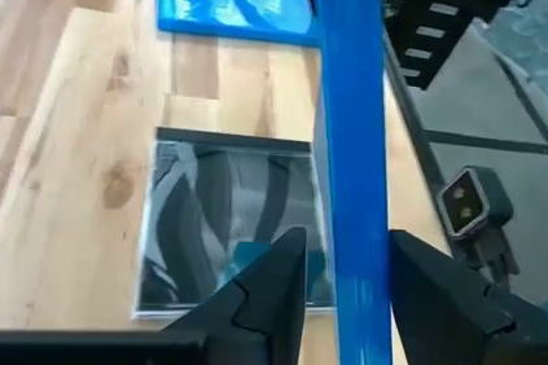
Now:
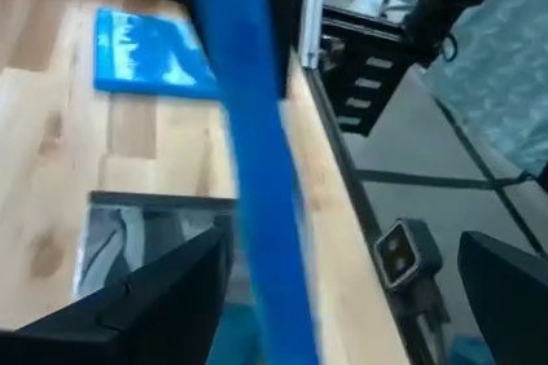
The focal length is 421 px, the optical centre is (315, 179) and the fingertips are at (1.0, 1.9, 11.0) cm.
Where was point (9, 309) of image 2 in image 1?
[87, 236]
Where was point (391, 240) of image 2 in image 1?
[457, 188]
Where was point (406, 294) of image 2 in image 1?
[469, 244]
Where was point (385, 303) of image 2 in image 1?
[449, 252]
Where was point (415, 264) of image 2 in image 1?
[483, 213]
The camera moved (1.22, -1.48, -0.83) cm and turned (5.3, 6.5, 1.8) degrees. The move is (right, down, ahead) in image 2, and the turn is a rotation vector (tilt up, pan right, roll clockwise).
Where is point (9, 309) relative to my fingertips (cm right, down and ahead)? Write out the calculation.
Same point in image 1: (87, 236)
Lens distortion: small, but the parallax is too slight for a reliable depth
Depth ≈ 24.6 cm
Right of the camera ≈ -18.1 cm
Down from the camera ≈ 7.8 cm
Offset = (right, down, depth) − fingertips = (-18.1, 7.8, 24.6) − (1.0, 1.9, 11.0) = (-19.1, 5.9, 13.6) cm
Between the fingers? no
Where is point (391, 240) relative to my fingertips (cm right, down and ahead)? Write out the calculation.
Same point in image 1: (457, 188)
Lens distortion: small
Corrected for the turn = (457, 188) rotated by (-5.3, -6.5, -1.8) degrees = (407, 223)
Parallax in y = 223 − 240 = -17 px
Pixels from centre = 223 − 179 = 44 px
Depth = (focal length × move down − pixels from centre × move ahead) ÷ parallax = (421 × (-1.48) − 44 × (-0.83)) ÷ (-17) = (-623.08 − (-36.52)) ÷ (-17) = -586.56 ÷ (-17) = 34.5 cm
Right of the camera = (x − centre x) × depth ÷ focal length = (391 − 315) × 34.5 ÷ 421 = 6.2 cm
Down from the camera = (y − centre y) × depth ÷ focal length = (240 − 179) × 34.5 ÷ 421 = 5.0 cm
Offset = (right, down, depth) − fingertips = (6.2, 5.0, 34.5) − (1.0, 1.9, 11.0) = (5.2, 3.1, 23.5) cm
Between the fingers? no
